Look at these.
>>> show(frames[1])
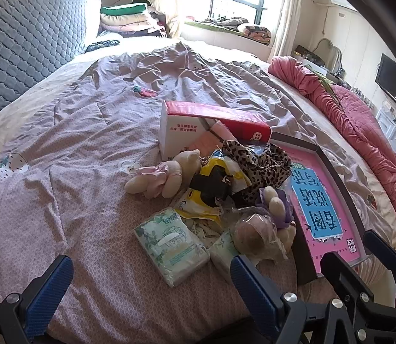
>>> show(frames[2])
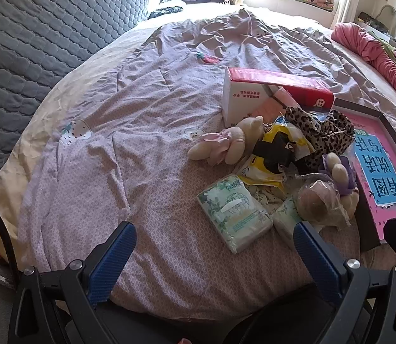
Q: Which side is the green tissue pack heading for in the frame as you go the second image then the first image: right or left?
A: left
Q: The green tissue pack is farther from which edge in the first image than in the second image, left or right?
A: right
